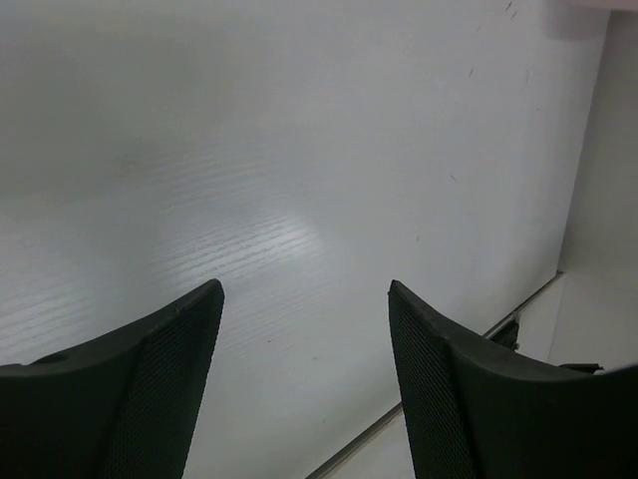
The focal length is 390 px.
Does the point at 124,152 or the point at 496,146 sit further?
the point at 496,146

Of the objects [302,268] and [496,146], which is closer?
[302,268]

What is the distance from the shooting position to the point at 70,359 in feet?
0.242

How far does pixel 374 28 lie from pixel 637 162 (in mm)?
544

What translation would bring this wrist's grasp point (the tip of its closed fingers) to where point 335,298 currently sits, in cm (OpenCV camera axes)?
(1.9, 2.8, 16.8)

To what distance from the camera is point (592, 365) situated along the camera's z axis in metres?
0.706

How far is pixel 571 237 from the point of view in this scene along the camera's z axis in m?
0.684

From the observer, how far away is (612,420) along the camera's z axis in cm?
4.0

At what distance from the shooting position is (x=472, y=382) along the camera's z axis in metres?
0.067

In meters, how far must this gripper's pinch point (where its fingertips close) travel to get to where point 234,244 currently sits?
0.104

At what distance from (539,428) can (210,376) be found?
0.236 m

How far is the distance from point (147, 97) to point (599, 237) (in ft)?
2.386

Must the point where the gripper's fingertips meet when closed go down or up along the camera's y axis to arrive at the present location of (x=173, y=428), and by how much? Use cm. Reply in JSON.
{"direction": "down", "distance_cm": 3.1}

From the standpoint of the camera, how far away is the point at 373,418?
0.407 meters

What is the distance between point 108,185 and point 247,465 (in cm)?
23.6

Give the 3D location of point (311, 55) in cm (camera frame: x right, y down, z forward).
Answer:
(-0.5, -11.6, 24.1)

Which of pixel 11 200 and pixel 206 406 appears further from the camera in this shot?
pixel 206 406

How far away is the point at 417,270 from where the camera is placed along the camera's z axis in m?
0.387

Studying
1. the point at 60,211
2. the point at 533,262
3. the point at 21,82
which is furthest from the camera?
the point at 533,262

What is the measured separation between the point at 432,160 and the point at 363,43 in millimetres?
129

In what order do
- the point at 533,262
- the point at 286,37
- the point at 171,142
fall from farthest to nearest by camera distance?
1. the point at 533,262
2. the point at 286,37
3. the point at 171,142

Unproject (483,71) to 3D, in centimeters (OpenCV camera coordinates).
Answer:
(15.7, -16.4, 37.1)

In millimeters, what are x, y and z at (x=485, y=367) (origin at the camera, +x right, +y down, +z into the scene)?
(30, 23, 71)

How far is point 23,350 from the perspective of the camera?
0.181 meters

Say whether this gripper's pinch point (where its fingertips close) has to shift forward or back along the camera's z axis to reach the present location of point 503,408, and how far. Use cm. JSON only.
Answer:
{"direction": "back", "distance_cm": 9.4}

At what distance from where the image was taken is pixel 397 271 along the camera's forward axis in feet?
1.191

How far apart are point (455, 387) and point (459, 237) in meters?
0.371
